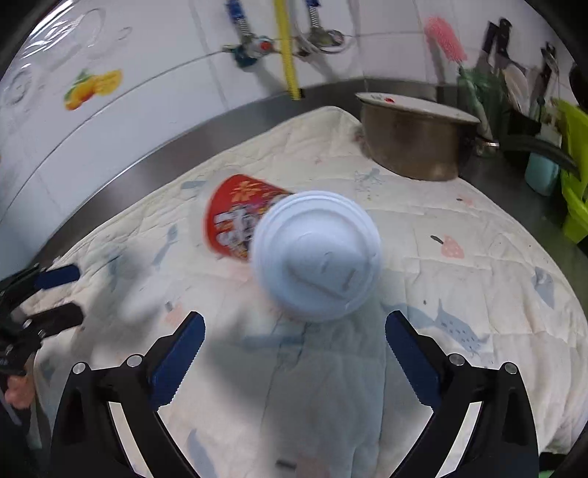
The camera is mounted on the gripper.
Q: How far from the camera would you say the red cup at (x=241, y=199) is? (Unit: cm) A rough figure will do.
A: approx. 17 cm
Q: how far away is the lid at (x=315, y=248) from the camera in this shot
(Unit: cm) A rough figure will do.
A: approx. 14 cm
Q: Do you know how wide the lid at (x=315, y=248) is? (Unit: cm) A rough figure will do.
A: approx. 9 cm
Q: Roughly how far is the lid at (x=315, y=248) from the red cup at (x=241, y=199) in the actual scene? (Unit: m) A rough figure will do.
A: approx. 0.07 m
